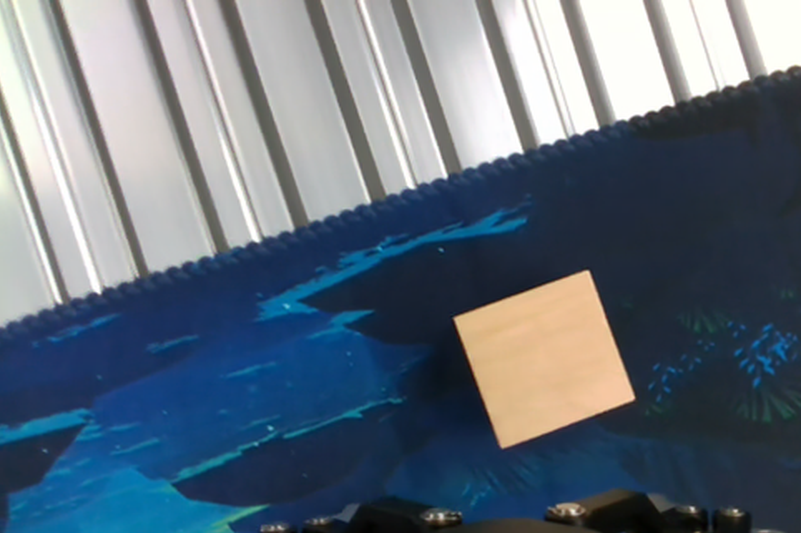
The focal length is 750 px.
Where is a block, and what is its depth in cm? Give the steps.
Pixel: (537, 337)
Edges: (478, 383), (611, 335)
Apparent span = sqrt((611 - 478)**2 + (383 - 335)**2) = 141 px
Actual span ~ 6.0 cm
Depth = focal length * actual span / apparent span = 750 * 6.0 / 141 = 31.9 cm
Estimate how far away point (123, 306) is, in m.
0.366
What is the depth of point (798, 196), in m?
0.382
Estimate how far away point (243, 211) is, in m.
0.369
